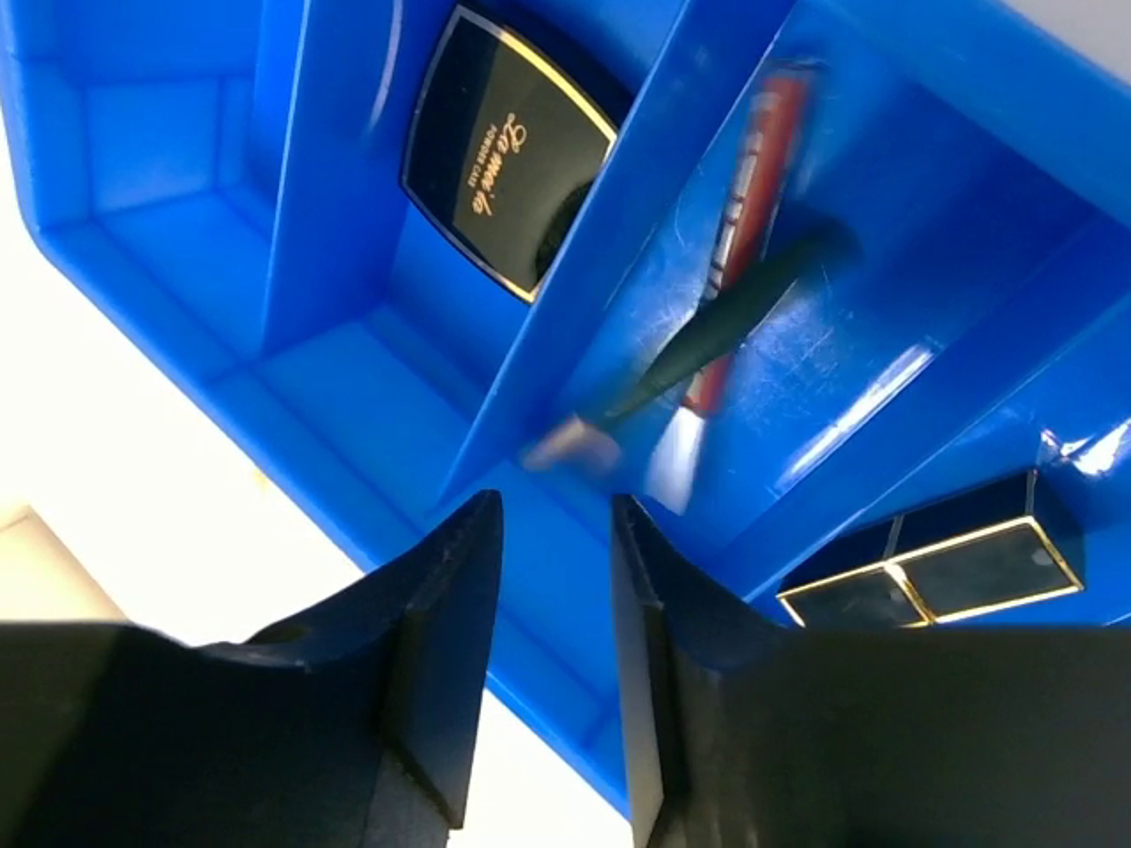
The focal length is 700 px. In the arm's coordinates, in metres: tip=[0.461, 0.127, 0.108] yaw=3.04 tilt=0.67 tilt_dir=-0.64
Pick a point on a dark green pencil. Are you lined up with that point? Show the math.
Dark green pencil: pixel (709, 345)
Going straight down, the gripper lands at: (708, 375)
Offset right in the image ~ 0.001 m
Offset up in the image ~ 0.011 m
Image right, in the arm's axes = (cos(yaw), sin(yaw)) = (cos(3.04), sin(3.04)) = (-0.995, 0.101)
Image up, in the arm's axes = (-sin(yaw), cos(yaw)) = (-0.101, -0.995)
Move = offset right * image right + offset up * image up = 0.001 * (-0.995, 0.101) + 0.011 * (-0.101, -0.995) = (-0.002, -0.011) m
Goal = tip + move = (0.461, 0.127) + (-0.002, -0.011) = (0.459, 0.116) m
Distance to move = sqrt((-0.002)**2 + (-0.011)**2) = 0.011 m
Lined up (within 0.02 m)? 0.011 < 0.02, so yes
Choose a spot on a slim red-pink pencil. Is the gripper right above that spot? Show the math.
Slim red-pink pencil: pixel (751, 177)
Going straight down, the gripper lands at: (708, 375)
Offset right in the image ~ 0.006 m
Offset up in the image ~ 0.057 m
Image right, in the arm's axes = (cos(yaw), sin(yaw)) = (cos(3.04), sin(3.04)) = (-0.995, 0.101)
Image up, in the arm's axes = (-sin(yaw), cos(yaw)) = (-0.101, -0.995)
Move = offset right * image right + offset up * image up = 0.006 * (-0.995, 0.101) + 0.057 * (-0.101, -0.995) = (-0.012, -0.056) m
Goal = tip + move = (0.461, 0.127) + (-0.012, -0.056) = (0.449, 0.071) m
Distance to move = sqrt((-0.012)**2 + (-0.056)**2) = 0.057 m
Lined up (within 0.02 m)? 0.057 >= 0.02, so no
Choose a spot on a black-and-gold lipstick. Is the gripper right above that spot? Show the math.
Black-and-gold lipstick: pixel (928, 576)
Going straight down, the gripper lands at: (708, 375)
Offset right in the image ~ 0.071 m
Offset up in the image ~ -0.033 m
Image right, in the arm's axes = (cos(yaw), sin(yaw)) = (cos(3.04), sin(3.04)) = (-0.995, 0.101)
Image up, in the arm's axes = (-sin(yaw), cos(yaw)) = (-0.101, -0.995)
Move = offset right * image right + offset up * image up = 0.071 * (-0.995, 0.101) + (-0.033) * (-0.101, -0.995) = (-0.067, 0.040) m
Goal = tip + move = (0.461, 0.127) + (-0.067, 0.040) = (0.394, 0.167) m
Distance to move = sqrt((-0.067)**2 + 0.040**2) = 0.078 m
Lined up (within 0.02 m)? 0.078 >= 0.02, so no
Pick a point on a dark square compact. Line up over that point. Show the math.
Dark square compact: pixel (504, 151)
Going straight down, the gripper lands at: (708, 375)
Offset right in the image ~ -0.059 m
Offset up in the image ~ 0.058 m
Image right, in the arm's axes = (cos(yaw), sin(yaw)) = (cos(3.04), sin(3.04)) = (-0.995, 0.101)
Image up, in the arm's axes = (-sin(yaw), cos(yaw)) = (-0.101, -0.995)
Move = offset right * image right + offset up * image up = -0.059 * (-0.995, 0.101) + 0.058 * (-0.101, -0.995) = (0.053, -0.064) m
Goal = tip + move = (0.461, 0.127) + (0.053, -0.064) = (0.514, 0.063) m
Distance to move = sqrt(0.053**2 + (-0.064)**2) = 0.083 m
Already lined up (within 0.02 m)? 0.083 >= 0.02, so no
